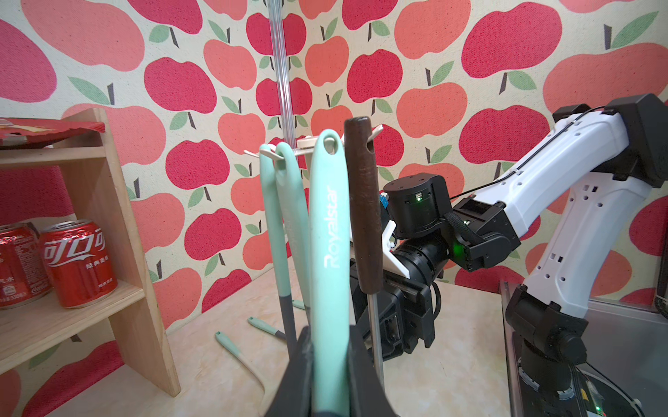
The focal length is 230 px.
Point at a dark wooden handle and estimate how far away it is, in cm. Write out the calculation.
Location: (370, 212)
Opposite edges: (357, 117), (372, 293)
Apparent span = √((372 − 357)² + (293 − 117)²) = 177 px
Real span ≈ 11.8 cm
Distance from the camera = focal length × real span ÷ apparent span = 230 × 11.8 ÷ 177 = 15.3 cm
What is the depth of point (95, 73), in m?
0.499
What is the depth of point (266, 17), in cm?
87.0
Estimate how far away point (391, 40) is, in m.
0.683
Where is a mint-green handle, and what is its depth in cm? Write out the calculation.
Location: (328, 196)
Opposite edges: (311, 272), (349, 272)
Apparent span = 349 − 311 = 38 px
Real span ≈ 1.3 cm
Distance from the camera = focal length × real span ÷ apparent span = 230 × 1.3 ÷ 38 = 7.9 cm
